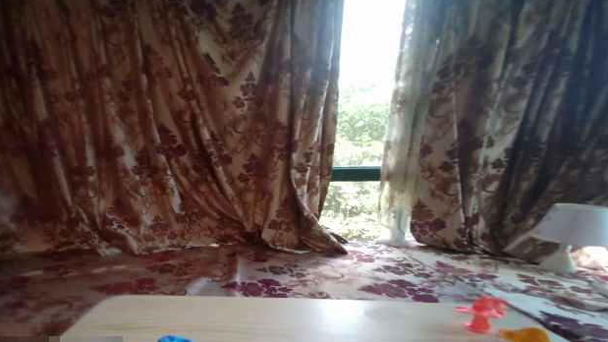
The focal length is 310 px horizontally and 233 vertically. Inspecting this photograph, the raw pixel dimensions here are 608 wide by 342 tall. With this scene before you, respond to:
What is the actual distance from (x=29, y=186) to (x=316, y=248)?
57.88 inches

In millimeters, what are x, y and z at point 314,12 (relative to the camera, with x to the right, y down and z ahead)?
(7, -868, 1630)

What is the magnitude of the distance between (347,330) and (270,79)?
147.2cm

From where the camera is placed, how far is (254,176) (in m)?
1.589

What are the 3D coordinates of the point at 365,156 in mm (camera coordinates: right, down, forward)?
(1399, -362, 8546)

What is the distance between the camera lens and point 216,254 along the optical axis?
1.318 m

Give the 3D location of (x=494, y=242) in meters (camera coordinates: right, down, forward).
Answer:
(0.869, 0.472, 1.678)

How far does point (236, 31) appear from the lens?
1.638 meters

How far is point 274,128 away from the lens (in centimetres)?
154.7

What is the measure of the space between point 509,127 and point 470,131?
22.3 centimetres

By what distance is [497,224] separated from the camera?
1.784m

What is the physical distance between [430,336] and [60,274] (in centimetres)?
120.4

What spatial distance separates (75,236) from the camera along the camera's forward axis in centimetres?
134.2

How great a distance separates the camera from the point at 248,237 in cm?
158.2

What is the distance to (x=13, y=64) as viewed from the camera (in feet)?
4.262

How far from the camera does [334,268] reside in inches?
49.46
